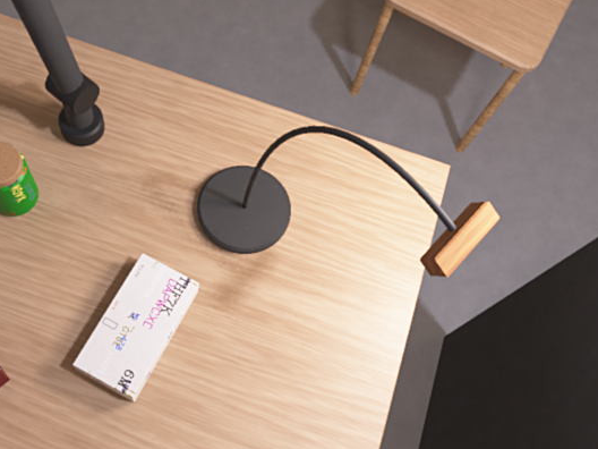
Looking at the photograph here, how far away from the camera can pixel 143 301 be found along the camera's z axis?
96.0cm

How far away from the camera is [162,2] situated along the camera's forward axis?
2.256 metres

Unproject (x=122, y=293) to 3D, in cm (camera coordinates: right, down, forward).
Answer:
(-25.3, 9.8, 95.9)

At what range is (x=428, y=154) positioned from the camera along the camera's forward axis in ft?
7.165

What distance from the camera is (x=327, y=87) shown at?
2224 mm

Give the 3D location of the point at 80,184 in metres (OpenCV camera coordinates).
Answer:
(-0.346, -0.064, 1.055)

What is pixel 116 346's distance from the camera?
0.930 m

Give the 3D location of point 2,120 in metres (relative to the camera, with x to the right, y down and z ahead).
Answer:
(-0.485, -0.170, 1.075)

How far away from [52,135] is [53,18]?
30.7 cm

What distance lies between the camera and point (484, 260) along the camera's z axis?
2.073 meters

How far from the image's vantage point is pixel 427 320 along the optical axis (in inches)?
77.69

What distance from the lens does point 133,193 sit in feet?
3.487

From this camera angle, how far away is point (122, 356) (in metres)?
0.926
